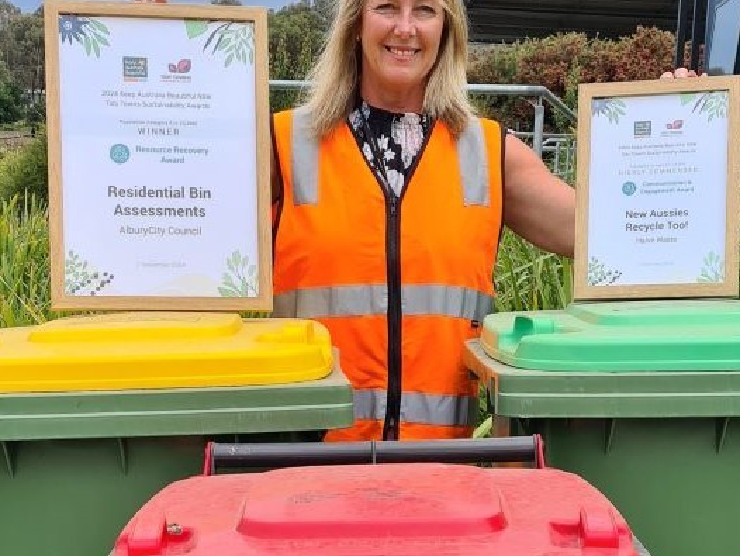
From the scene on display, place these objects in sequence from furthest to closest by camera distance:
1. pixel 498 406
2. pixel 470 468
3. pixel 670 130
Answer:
pixel 670 130, pixel 498 406, pixel 470 468

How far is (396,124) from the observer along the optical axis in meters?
2.43

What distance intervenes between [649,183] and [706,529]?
0.83m

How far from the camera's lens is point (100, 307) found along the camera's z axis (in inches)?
80.0

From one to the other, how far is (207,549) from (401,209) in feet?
3.86

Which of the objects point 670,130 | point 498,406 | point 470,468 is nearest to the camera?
point 470,468

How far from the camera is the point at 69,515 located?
1714 mm

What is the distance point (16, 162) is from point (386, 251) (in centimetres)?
876

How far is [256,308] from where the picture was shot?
2.02m

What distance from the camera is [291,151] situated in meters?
2.32

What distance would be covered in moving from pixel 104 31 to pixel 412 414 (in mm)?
1087

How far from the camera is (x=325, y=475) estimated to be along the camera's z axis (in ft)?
4.74

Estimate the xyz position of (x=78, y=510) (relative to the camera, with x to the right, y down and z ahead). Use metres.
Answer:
(-0.51, 0.40, 1.71)

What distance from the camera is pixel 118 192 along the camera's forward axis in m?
2.02

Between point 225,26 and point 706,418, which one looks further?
point 225,26

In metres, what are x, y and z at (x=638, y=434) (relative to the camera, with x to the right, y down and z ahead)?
(0.49, 0.29, 1.75)

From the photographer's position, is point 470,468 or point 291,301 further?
point 291,301

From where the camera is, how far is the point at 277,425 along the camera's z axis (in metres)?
1.68

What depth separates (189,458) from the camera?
1.72 meters

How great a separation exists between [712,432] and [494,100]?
9431mm

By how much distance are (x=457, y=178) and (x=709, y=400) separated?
87cm

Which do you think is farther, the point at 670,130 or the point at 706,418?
the point at 670,130

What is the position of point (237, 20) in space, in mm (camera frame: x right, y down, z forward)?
(-279, -542, 2051)
